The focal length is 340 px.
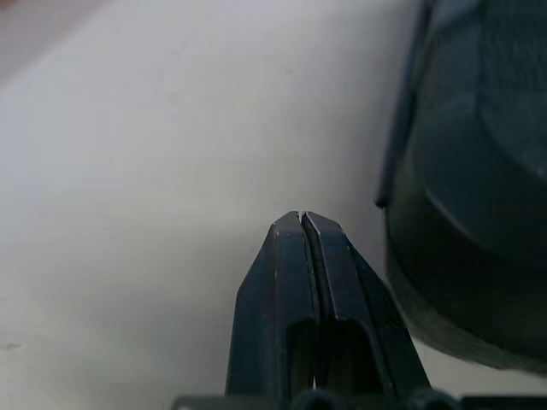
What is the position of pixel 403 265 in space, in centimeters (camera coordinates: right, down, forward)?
(2.9, 1.3, 7.5)

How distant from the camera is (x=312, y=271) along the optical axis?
67 millimetres

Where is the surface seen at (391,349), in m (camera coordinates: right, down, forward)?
(0.020, 0.025, 0.059)

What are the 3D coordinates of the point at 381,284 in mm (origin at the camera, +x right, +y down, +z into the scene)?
(23, 17, 71)

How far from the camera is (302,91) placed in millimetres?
148

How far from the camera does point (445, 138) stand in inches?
2.87

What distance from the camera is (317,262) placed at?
0.070 metres

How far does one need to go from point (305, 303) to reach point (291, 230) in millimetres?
22

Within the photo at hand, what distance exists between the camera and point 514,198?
6.0 centimetres

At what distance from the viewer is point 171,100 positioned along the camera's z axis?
0.495 feet

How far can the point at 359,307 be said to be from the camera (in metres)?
0.062

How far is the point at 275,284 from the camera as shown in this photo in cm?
6.4

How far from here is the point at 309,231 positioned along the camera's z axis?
0.080m
